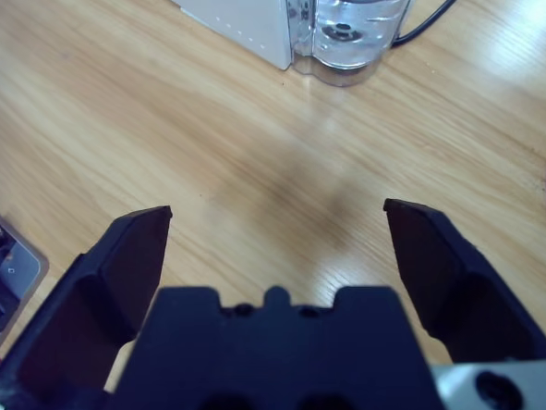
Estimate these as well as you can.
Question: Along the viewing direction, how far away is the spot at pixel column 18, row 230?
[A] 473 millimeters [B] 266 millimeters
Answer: [B] 266 millimeters

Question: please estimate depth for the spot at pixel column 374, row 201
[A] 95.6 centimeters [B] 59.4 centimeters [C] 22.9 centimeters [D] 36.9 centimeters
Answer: [C] 22.9 centimeters

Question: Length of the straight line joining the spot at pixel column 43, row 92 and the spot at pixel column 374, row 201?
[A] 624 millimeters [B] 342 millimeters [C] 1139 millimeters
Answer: [B] 342 millimeters

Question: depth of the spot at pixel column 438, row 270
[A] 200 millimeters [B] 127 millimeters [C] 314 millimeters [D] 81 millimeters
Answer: [D] 81 millimeters

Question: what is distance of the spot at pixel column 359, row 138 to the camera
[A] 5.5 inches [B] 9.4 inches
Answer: [B] 9.4 inches

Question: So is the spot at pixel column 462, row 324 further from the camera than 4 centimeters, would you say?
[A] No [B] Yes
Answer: [B] Yes

